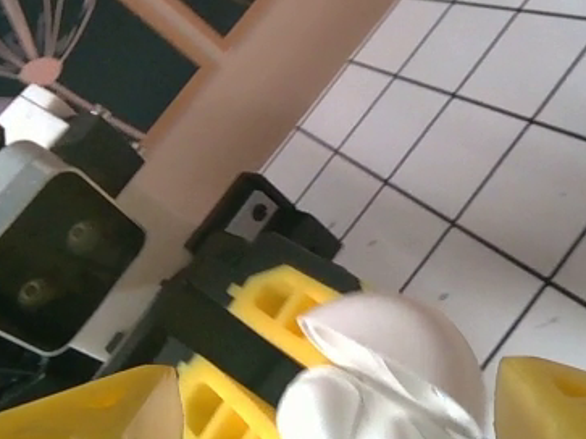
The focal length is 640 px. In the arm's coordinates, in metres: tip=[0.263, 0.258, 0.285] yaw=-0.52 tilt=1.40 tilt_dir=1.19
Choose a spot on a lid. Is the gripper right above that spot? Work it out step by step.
Lid: at (394, 341)
Where the gripper would land: below the image
Offset right in the image ~ -0.003 m
Offset up in the image ~ 0.024 m
Image right, in the arm's axes = (cos(yaw), sin(yaw)) = (cos(-0.52), sin(-0.52)) = (0.868, -0.497)
Image up, in the arm's axes = (-sin(yaw), cos(yaw)) = (0.497, 0.868)
Move = offset right * image right + offset up * image up = -0.003 * (0.868, -0.497) + 0.024 * (0.497, 0.868) = (0.009, 0.022) m
New position = tip + move = (0.263, 0.258) + (0.009, 0.022) = (0.272, 0.280) m
Distance to move = sqrt(0.009**2 + 0.022**2) = 0.024 m
Lined up (within 0.02 m)? 0.024 >= 0.02, so no
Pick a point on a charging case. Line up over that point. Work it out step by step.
Charging case: at (383, 418)
Where the gripper would land: below the image
Offset right in the image ~ -0.014 m
Offset up in the image ~ 0.015 m
Image right, in the arm's axes = (cos(yaw), sin(yaw)) = (cos(-0.52), sin(-0.52)) = (0.868, -0.497)
Image up, in the arm's axes = (-sin(yaw), cos(yaw)) = (0.497, 0.868)
Move = offset right * image right + offset up * image up = -0.014 * (0.868, -0.497) + 0.015 * (0.497, 0.868) = (-0.005, 0.020) m
New position = tip + move = (0.263, 0.258) + (-0.005, 0.020) = (0.258, 0.278) m
Distance to move = sqrt((-0.005)**2 + 0.020**2) = 0.021 m
Lined up before moving (within 0.02 m)? 0.021 >= 0.02, so no
